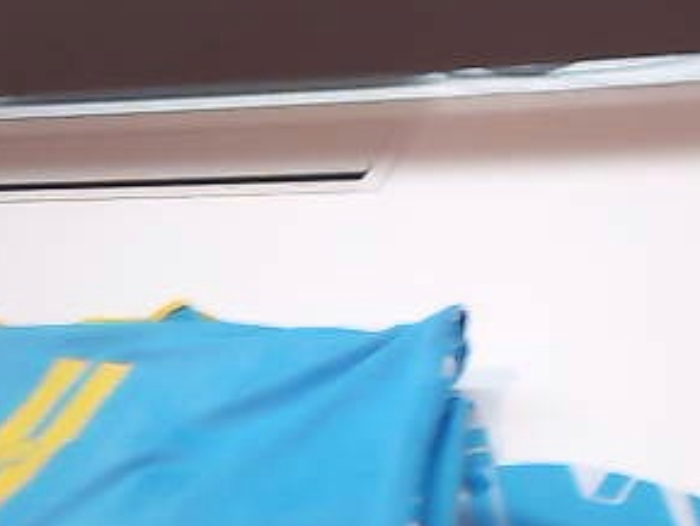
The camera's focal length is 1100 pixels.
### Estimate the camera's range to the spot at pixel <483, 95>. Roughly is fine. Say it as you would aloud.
Seven hundred sixty-four millimetres.

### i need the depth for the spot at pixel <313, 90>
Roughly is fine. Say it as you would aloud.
Eight hundred twenty-five millimetres.

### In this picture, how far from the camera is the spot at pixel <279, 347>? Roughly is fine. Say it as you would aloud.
Four hundred sixty-four millimetres.

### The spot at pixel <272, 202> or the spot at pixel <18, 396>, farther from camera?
The spot at pixel <272, 202>.

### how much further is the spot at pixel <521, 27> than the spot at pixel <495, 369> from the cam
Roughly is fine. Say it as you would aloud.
Two hundred fifty-seven millimetres.

